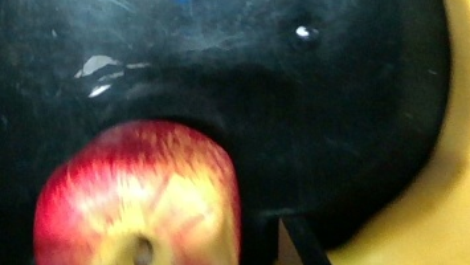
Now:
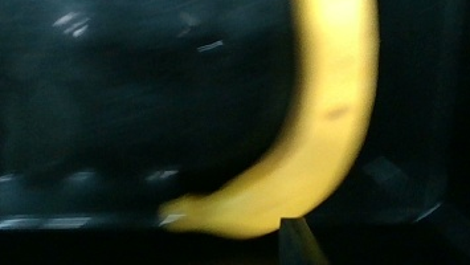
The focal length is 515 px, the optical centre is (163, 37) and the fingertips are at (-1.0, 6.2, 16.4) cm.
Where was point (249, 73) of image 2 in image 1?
[368, 61]
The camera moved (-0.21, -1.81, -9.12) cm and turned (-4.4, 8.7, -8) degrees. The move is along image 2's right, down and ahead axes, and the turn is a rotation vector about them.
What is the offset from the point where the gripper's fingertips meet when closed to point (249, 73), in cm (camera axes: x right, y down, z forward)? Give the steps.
Same point in image 1: (368, 61)
Lens distortion: small
Without the rotation = (368, 61) rotated by (4.4, -8.7, 8) degrees = (279, 43)
Parallax in x = 279 − 249 = 30 px
Pixels from centre = 279 − 163 = 116 px
Depth = (focal length × move right − pixels from centre × move ahead) / parallax = (515 × (-0.21) − 116 × (-9.12)) / 30 = (-108.15 − (-1057.92)) / 30 = 949.77 / 30 = 31.7 cm
Right of the camera = (x − centre x) × depth / focal length = (249 − 163) × 31.7 / 515 = 5.3 cm
Down from the camera = (y − centre y) × depth / focal length = (73 − 37) × 31.7 / 515 = 2.2 cm
From the fingertips = (right, down, depth) − fingertips = (5.3, 2.2, 31.7) − (-1.0, 6.2, 16.4) = (6.3, -4.0, 15.3) cm
Between the fingers? no
